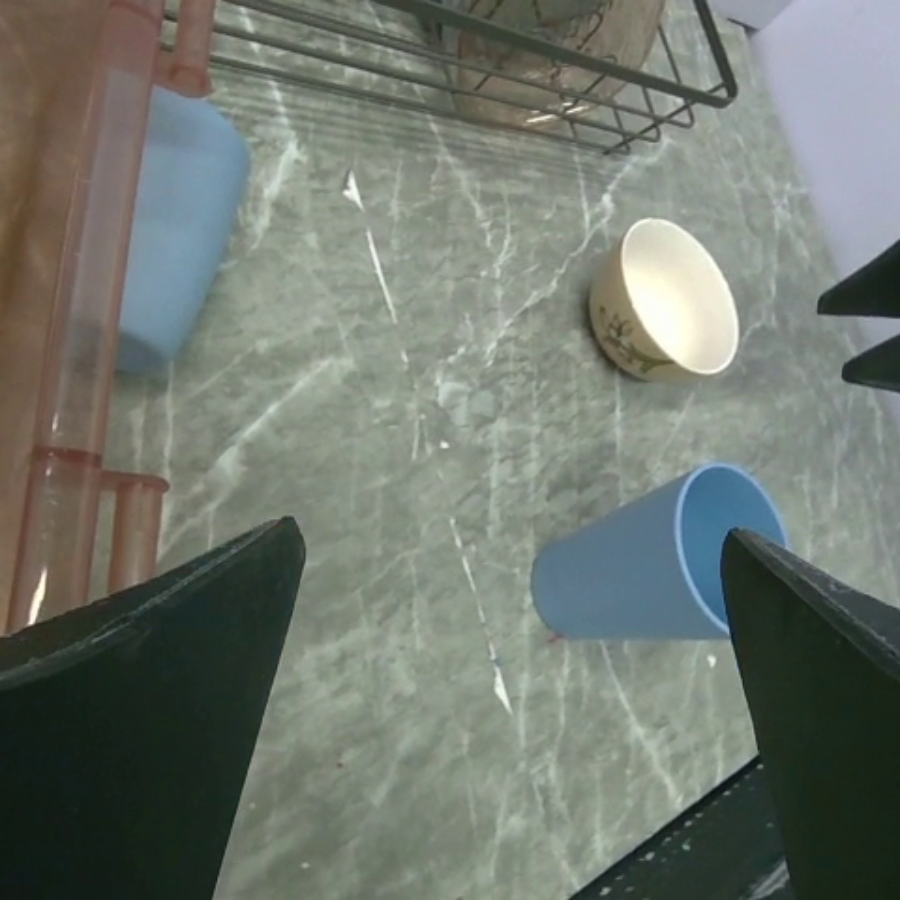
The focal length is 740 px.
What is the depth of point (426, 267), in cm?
45.4
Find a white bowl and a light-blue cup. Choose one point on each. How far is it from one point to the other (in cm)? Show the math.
White bowl: at (662, 308), depth: about 56.5 cm
Light-blue cup: at (634, 576), depth: about 35.5 cm
Offset in the image plane: about 17.8 cm
Depth offset = 56.5 - 35.5 = 21.0 cm
Straight-line distance = sqrt(offset in the image plane^2 + depth offset^2) = sqrt(17.8^2 + 21.0^2) = 27.5 cm
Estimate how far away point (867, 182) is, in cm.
83.6
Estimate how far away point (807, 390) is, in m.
0.70
